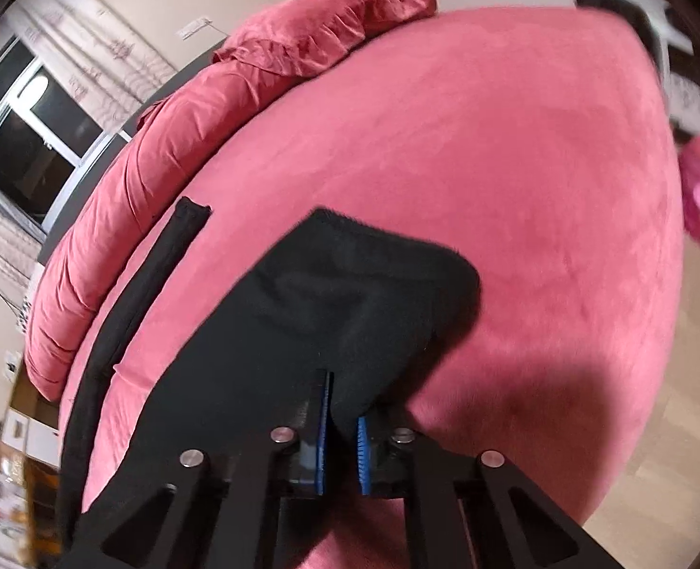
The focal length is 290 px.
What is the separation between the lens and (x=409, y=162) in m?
0.196

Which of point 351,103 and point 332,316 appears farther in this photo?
point 351,103

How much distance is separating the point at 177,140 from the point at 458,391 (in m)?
0.666

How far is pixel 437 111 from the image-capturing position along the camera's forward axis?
22.1 cm

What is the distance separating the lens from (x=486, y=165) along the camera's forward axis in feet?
0.523

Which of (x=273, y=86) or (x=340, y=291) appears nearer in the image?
(x=340, y=291)

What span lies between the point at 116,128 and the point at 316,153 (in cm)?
176.4

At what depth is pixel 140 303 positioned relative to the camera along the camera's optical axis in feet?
0.964

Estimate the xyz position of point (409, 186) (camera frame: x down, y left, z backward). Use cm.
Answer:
(-6.4, -3.9, -18.2)

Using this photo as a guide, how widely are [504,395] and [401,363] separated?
42 mm

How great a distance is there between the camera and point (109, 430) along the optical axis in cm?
21.8

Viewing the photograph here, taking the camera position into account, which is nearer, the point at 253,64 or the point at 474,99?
the point at 474,99

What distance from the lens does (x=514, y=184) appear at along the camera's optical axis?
0.465ft

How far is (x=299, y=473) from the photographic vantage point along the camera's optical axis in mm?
64

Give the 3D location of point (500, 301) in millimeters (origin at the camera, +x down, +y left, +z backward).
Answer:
(7, -65, -114)

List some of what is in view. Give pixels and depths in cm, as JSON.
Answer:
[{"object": "pants", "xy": [342, 301], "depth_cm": 14.0}, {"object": "bedding roll", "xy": [152, 149], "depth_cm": 47.5}]

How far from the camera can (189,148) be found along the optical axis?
511 mm

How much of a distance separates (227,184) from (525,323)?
0.390m
